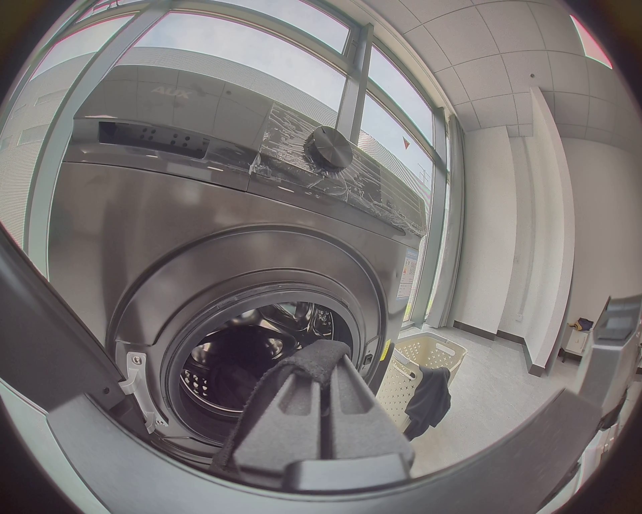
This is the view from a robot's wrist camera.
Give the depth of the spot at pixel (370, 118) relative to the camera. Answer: Approx. 109.9 cm
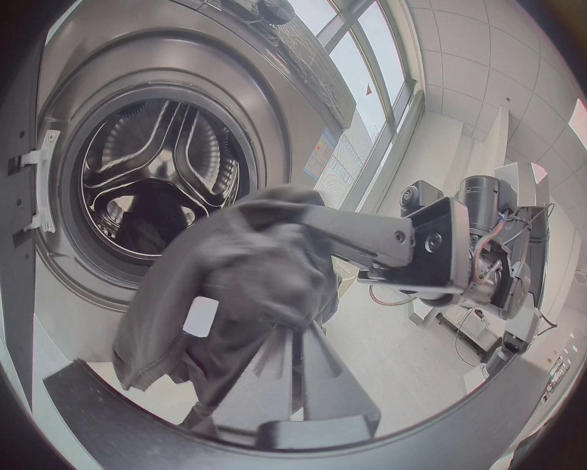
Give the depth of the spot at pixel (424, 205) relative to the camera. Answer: Approx. 10.4 cm
